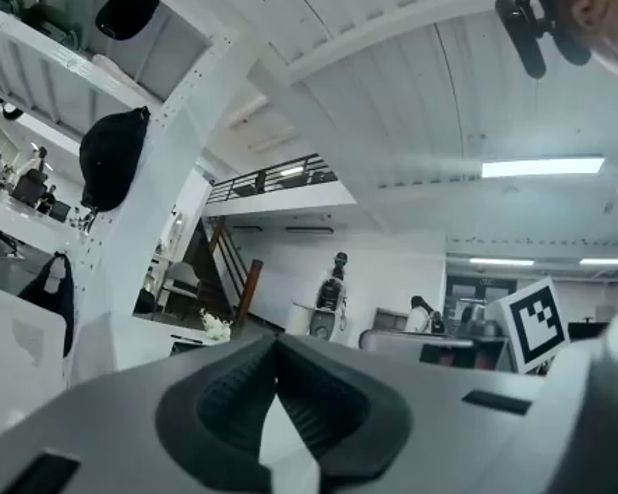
Prompt: Looking at this photo, what's the depth of point (x=279, y=222)?
1) 4.93 m
2) 2.56 m
Response: 1

Prompt: How far away does point (x=415, y=263) sit from the point where this was shot?
1) 0.92 m
2) 0.46 m
3) 1.81 m
4) 3.59 m
Response: 4

Prompt: Compute the depth of point (x=433, y=62) in camera coordinates.
1) 1.17 m
2) 2.29 m
Response: 1

Prompt: Answer this for the image: point (x=373, y=223) closer to the camera than point (x=124, y=364)?
1) Yes
2) No
Response: 2

Prompt: Say the depth of point (x=103, y=67).
1) 0.28 m
2) 0.56 m
Response: 1

Prompt: What's the distance from my viewpoint to point (x=410, y=145)?
1) 9.62 m
2) 4.48 m
3) 2.08 m
4) 20.67 m
Response: 3

Prompt: How far is point (x=279, y=222) located from point (x=410, y=145)?
1) 0.87 m
2) 1.72 m
3) 0.44 m
4) 3.41 m
Response: 4

